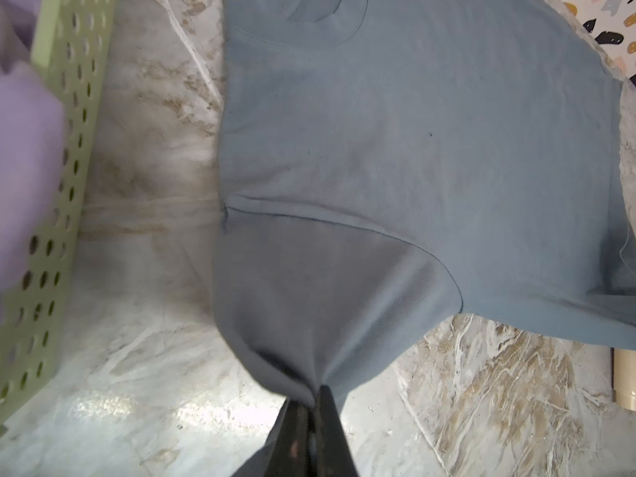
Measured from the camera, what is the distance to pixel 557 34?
42.7 cm

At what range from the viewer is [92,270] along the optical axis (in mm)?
165

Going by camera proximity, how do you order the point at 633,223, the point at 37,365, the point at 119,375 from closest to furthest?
1. the point at 37,365
2. the point at 119,375
3. the point at 633,223

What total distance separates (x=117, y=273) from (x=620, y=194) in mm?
714

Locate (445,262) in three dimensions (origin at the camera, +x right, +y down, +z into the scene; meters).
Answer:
(0.136, 0.025, 0.288)

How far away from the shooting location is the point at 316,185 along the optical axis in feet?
0.753

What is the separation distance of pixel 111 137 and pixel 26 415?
161 mm

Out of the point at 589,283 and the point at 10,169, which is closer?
the point at 10,169

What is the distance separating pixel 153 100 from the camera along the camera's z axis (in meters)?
0.188

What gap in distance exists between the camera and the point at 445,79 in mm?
312

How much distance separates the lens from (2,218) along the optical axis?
0.256ft

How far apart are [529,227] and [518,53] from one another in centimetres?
22.4

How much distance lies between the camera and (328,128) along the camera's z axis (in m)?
0.237

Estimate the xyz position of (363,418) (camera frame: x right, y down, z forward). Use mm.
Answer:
(41, 150, 233)

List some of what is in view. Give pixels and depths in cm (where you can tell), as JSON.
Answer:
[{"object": "pale green lattice basket", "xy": [58, 207]}, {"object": "cream toy microphone", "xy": [628, 372], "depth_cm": 40.0}]

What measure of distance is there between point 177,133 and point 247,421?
0.664 ft

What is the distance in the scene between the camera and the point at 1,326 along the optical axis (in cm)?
10.0

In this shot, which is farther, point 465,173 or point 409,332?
point 465,173
